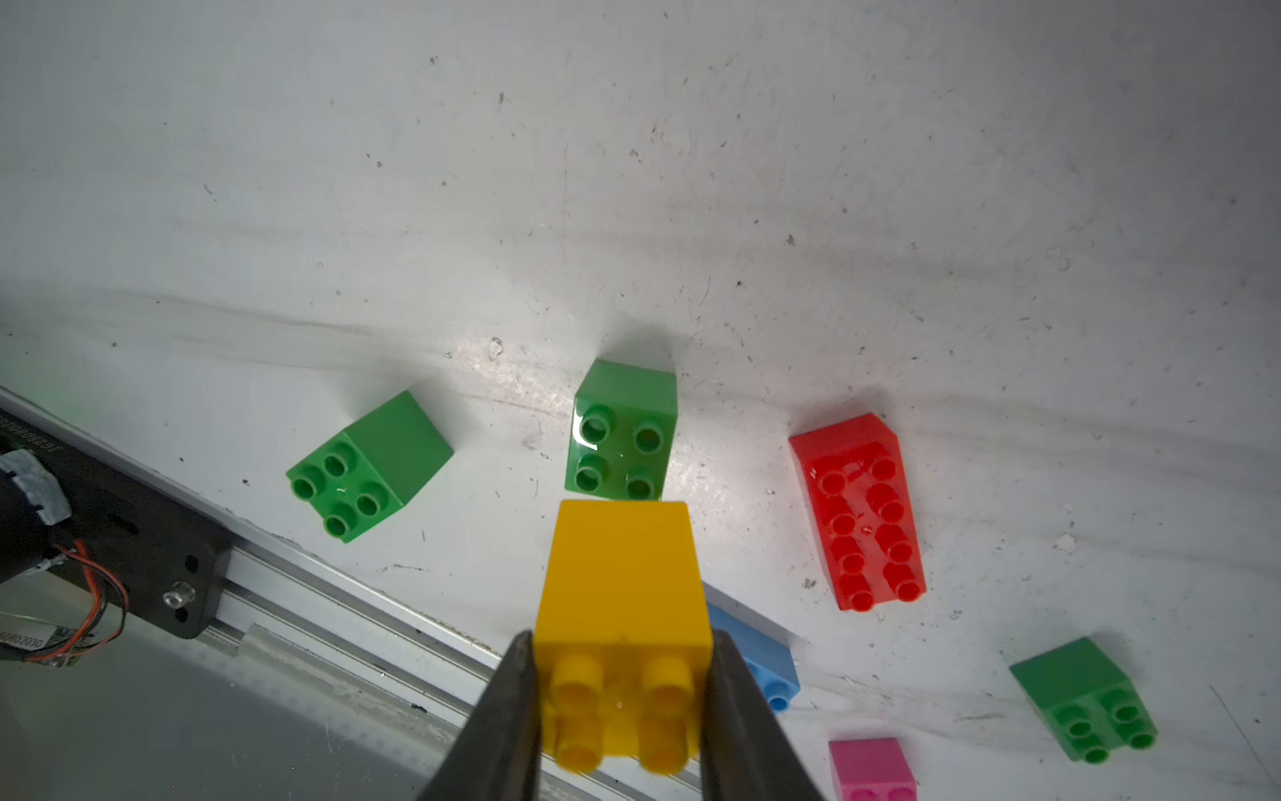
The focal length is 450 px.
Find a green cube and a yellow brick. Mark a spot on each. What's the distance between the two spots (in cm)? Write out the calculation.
Green cube: at (622, 429), depth: about 13.7 cm
Yellow brick: at (624, 589), depth: about 10.0 cm
Difference across the image: about 3.1 cm
Depth difference = 13.7 - 10.0 = 3.7 cm
Straight-line distance = sqrt(difference across the image^2 + depth difference^2) = sqrt(3.1^2 + 3.7^2) = 4.8 cm
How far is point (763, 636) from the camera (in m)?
0.202
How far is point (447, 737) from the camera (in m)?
0.246
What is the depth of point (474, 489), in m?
0.195
